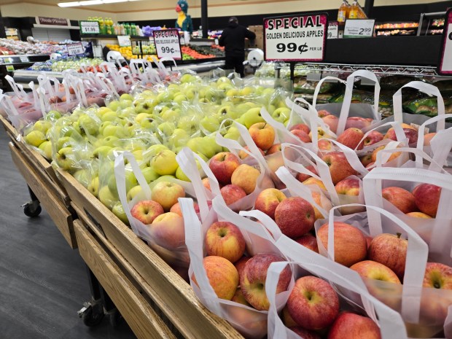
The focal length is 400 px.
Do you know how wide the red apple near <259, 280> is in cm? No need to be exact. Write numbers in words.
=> Seven centimetres
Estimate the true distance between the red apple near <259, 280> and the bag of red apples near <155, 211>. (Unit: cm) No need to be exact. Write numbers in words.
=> Twenty-six centimetres
